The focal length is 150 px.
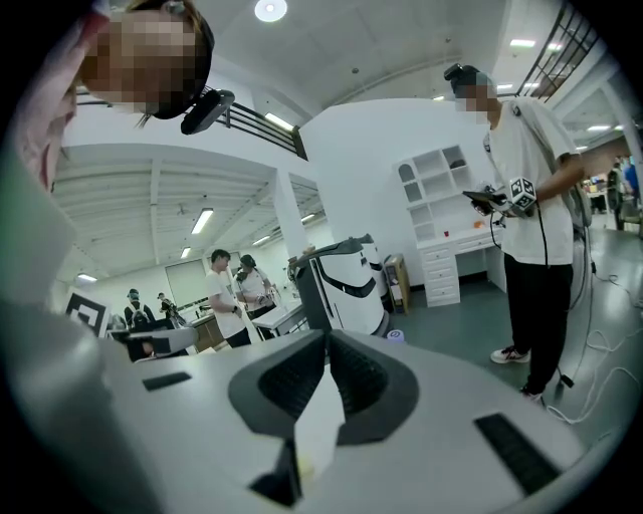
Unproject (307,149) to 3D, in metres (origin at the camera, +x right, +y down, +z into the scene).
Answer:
(-0.404, -2.105, 2.627)

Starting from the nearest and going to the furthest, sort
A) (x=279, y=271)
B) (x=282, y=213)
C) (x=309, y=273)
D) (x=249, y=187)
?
(x=309, y=273), (x=282, y=213), (x=249, y=187), (x=279, y=271)

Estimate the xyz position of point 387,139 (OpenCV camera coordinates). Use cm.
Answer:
(89.5, -176.5, 187.9)

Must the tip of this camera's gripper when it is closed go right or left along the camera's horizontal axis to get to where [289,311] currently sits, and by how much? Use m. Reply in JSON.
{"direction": "left", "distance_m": 0.421}

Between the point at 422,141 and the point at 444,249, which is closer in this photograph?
the point at 444,249

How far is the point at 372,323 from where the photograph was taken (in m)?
1.20

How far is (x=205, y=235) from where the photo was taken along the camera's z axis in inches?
145.35

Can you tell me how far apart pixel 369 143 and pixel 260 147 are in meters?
1.63

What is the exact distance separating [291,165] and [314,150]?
0.74 meters

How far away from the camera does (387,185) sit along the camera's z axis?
203.4 cm

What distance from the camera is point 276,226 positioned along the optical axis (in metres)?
5.17

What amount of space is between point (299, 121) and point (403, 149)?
3.65 m

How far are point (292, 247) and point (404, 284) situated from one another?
4.916ft

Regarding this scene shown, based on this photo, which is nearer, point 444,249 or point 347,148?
point 444,249

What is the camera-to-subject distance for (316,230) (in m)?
5.39

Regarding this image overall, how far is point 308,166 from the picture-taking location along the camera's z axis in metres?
2.61

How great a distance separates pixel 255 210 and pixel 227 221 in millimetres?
853

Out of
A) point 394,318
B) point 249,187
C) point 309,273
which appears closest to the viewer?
point 309,273

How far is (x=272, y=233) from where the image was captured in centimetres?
556.4

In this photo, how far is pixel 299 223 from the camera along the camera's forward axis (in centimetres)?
200.2

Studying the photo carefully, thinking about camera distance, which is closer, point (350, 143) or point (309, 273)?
point (309, 273)

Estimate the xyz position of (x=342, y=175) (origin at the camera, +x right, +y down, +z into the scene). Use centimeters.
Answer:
(23.3, -135.2, 237.7)

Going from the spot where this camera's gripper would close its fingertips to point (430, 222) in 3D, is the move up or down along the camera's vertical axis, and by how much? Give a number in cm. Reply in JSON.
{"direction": "up", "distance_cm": 47.4}

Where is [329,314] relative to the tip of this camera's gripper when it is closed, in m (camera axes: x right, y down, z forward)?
(0.013, 0.465, 1.149)

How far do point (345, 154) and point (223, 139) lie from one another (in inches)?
71.90

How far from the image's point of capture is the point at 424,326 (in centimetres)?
128.0

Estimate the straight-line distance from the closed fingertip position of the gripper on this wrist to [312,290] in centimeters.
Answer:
124.7
